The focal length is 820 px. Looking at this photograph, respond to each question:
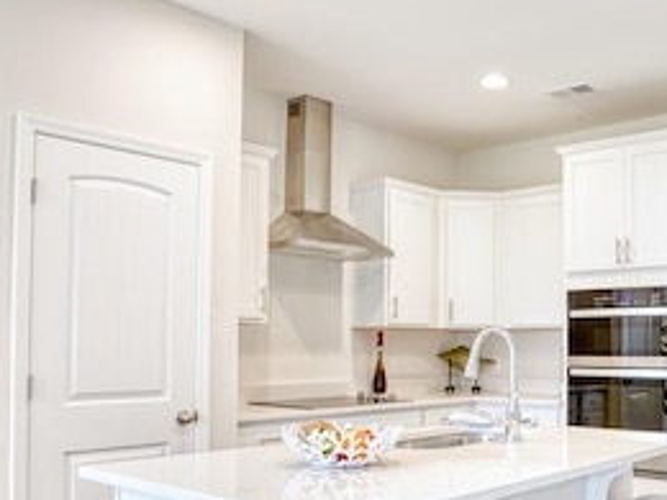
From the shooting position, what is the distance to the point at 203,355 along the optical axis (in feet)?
11.9

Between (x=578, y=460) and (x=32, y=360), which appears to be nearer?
(x=578, y=460)

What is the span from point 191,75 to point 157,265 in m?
0.84

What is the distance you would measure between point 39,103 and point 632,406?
3167mm

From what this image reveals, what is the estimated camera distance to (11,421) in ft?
10.2

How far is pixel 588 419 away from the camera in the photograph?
445 cm

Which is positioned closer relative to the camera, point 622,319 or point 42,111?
point 42,111

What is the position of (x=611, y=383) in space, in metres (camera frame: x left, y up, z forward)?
(-1.56, -0.74, 4.37)

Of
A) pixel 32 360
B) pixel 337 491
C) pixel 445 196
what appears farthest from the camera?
pixel 445 196

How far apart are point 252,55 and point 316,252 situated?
3.62 feet

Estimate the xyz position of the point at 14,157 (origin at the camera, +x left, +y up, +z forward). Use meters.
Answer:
(1.11, 0.31, 3.21)

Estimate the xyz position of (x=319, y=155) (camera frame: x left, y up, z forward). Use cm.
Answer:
(6, 55, 499)

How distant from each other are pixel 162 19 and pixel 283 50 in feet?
2.29

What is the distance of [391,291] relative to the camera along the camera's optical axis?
5.11m

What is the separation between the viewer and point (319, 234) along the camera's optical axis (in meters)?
4.55

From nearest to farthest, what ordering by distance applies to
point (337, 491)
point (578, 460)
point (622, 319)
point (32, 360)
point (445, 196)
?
point (337, 491) → point (578, 460) → point (32, 360) → point (622, 319) → point (445, 196)

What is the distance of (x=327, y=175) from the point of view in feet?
16.5

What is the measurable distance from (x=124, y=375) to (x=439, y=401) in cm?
202

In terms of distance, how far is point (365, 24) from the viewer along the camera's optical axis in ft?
12.6

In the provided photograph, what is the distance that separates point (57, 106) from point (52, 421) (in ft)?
3.85

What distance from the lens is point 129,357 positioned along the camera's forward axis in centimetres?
340

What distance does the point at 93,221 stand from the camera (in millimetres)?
3381
